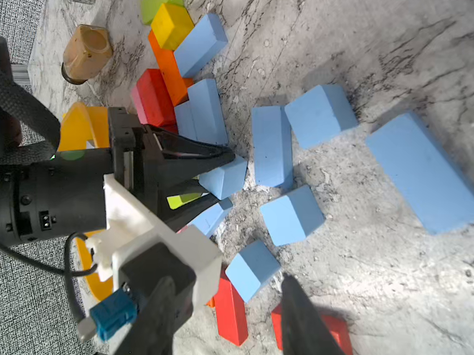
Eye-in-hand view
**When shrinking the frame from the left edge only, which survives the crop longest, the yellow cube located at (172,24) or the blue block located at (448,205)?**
The blue block

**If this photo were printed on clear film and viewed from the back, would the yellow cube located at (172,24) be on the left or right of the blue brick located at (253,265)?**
Right

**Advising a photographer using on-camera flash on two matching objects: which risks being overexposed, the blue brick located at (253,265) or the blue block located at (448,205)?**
The blue block

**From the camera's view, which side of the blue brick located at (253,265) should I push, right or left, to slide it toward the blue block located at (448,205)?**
Left

